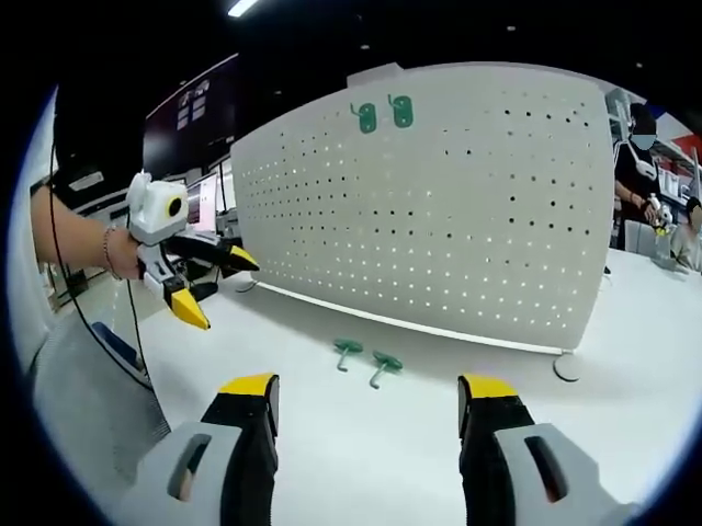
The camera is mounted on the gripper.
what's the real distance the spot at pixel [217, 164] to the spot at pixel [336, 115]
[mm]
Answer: About 6775 mm.
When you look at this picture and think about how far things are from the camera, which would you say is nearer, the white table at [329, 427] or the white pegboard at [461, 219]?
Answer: The white table.
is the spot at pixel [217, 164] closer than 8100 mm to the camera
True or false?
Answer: True.
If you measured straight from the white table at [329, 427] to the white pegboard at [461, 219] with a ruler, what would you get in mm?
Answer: About 279 mm.
